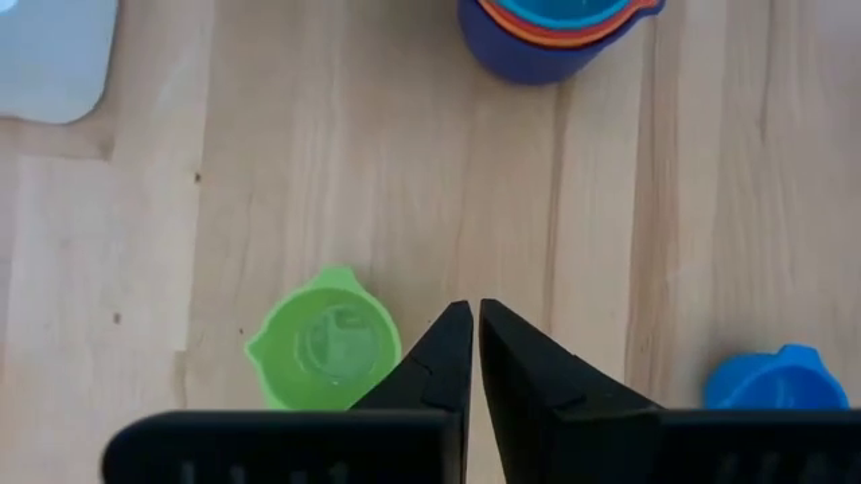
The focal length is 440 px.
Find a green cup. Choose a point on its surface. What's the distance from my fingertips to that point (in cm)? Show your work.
Where the fingertips would meet: at (474, 321), depth ≈ 11.0 cm
Green cup: at (327, 342), depth ≈ 22.4 cm
Forward = object depth - fingertip depth = 22.4 - 11.0 = 11.4 cm
Right of the fingertips ≈ -6.5 cm
Down from the fingertips ≈ 3.1 cm
Straight-line distance = √(forward² + right² + down²) = √(11.4² + (-6.5)² + 3.1²) = 13.5 cm
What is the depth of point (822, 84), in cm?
24.5
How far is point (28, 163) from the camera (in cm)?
22.2
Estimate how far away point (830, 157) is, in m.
0.243
